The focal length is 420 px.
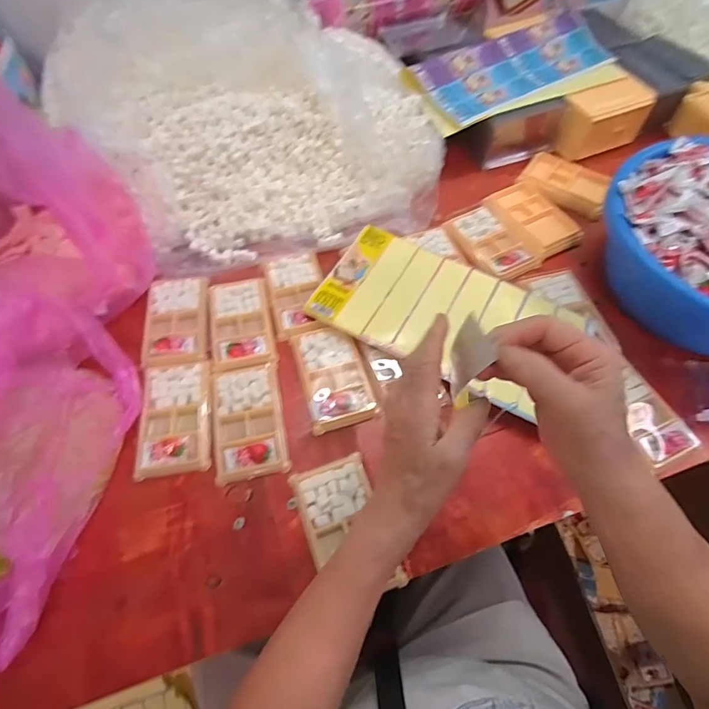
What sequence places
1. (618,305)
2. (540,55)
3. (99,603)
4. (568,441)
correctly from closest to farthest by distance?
1. (568,441)
2. (99,603)
3. (618,305)
4. (540,55)

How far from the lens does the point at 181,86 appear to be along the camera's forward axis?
2.314ft

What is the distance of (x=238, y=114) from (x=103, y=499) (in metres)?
0.582

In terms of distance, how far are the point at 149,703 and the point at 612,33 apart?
1.541 m

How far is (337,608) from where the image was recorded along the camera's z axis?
0.278 meters

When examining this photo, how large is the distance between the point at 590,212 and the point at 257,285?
0.519 metres

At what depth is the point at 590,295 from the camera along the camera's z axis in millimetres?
574

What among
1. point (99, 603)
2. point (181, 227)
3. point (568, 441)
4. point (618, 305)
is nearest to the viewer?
point (568, 441)

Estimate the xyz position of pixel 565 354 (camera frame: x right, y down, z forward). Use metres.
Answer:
(0.135, 0.001, 0.267)

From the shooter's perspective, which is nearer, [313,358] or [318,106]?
[313,358]

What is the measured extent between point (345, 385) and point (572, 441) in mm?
283

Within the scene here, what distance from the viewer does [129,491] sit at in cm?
45.6

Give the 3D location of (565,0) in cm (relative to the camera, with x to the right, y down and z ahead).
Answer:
(41.2, -68.7, 83.5)

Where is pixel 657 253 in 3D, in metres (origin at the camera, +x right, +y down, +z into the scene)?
(0.356, -0.118, 0.492)

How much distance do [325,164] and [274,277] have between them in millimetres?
223

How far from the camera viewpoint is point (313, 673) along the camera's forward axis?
26.8 centimetres

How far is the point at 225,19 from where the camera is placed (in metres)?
0.664

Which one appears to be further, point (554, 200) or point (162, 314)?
point (554, 200)

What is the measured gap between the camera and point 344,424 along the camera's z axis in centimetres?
48.7

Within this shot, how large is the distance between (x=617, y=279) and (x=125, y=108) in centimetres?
75.0

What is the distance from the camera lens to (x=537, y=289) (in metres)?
0.583

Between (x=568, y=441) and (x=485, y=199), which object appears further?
(x=485, y=199)

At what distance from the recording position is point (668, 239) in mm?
495
